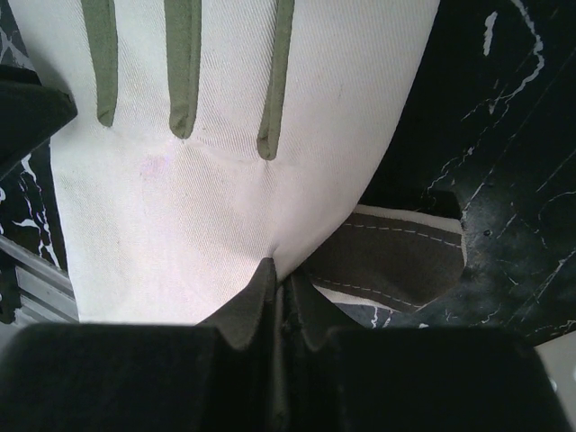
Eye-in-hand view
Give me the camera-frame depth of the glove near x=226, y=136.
Looks like 12.9cm.

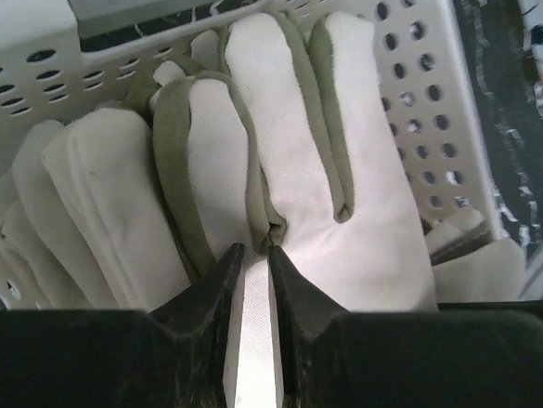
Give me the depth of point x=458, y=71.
Looks like 16.4cm.

